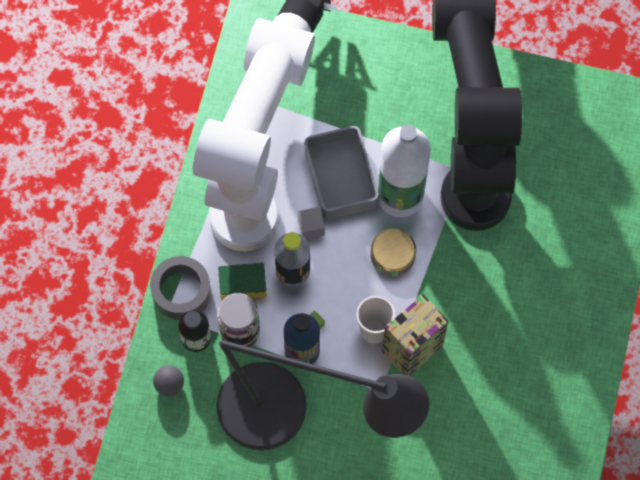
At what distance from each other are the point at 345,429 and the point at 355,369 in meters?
0.115

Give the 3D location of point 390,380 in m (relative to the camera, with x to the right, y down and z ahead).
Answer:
(0.113, 0.225, 3.062)

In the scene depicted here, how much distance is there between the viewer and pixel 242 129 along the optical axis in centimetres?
321.9

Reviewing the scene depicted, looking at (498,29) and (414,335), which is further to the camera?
(498,29)

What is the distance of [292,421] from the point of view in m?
3.457

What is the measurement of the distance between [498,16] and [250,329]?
4.951 ft

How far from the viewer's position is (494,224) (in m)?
3.587

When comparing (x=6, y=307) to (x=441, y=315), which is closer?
(x=441, y=315)

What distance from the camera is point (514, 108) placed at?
130.60 inches

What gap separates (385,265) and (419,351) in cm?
21.8

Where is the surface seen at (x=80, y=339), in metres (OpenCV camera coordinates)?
(-0.547, 0.227, 4.361)

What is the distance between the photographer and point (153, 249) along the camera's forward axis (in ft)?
14.549

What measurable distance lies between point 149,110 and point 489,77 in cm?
137.2

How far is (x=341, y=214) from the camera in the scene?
11.795 ft

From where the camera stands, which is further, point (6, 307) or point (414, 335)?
point (6, 307)

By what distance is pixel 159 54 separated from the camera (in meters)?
4.600

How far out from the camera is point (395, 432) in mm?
3107
